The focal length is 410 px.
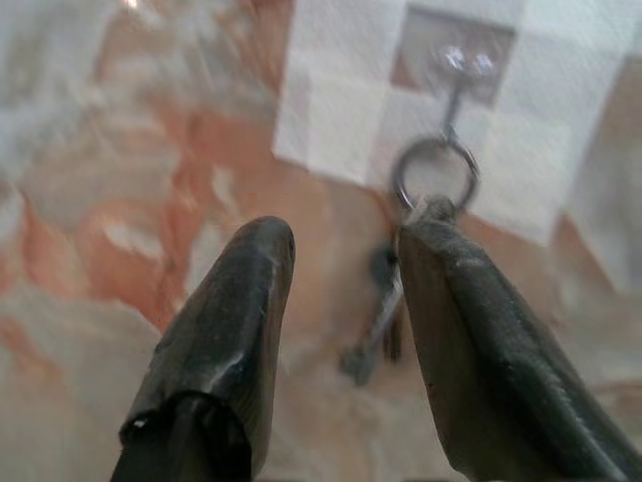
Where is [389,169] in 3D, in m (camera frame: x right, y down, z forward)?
(0.024, -0.023, 0.138)

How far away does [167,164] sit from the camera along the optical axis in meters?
0.14

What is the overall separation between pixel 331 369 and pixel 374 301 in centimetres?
3.6

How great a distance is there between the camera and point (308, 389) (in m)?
0.17

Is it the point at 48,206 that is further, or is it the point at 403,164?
the point at 48,206

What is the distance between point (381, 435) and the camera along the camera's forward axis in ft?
0.58

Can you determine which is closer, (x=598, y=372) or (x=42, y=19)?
(x=42, y=19)

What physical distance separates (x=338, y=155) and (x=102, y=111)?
3.31 inches

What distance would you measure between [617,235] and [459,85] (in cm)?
7.4

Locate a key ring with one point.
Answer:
[435,173]

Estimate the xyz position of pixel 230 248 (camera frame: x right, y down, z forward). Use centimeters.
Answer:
(-1.8, 0.2, 8.0)

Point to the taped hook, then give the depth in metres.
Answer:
[453,74], 0.125 metres

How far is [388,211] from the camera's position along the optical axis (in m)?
0.14

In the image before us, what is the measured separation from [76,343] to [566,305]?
201mm

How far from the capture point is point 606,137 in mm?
126

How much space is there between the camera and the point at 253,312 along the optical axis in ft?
0.20

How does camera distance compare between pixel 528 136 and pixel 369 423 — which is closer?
pixel 528 136

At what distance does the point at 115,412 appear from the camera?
190 millimetres

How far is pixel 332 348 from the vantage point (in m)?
0.17
